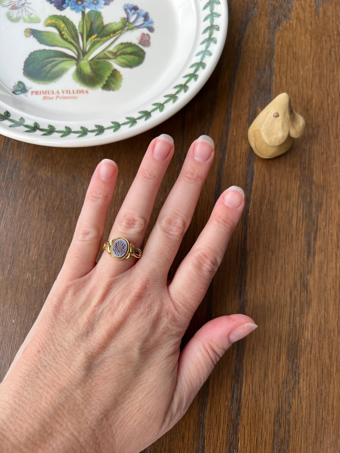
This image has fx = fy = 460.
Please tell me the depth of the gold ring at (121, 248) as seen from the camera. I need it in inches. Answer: 9.4 in.
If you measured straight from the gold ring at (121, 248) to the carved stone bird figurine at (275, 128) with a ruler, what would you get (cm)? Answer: 10.4 cm.
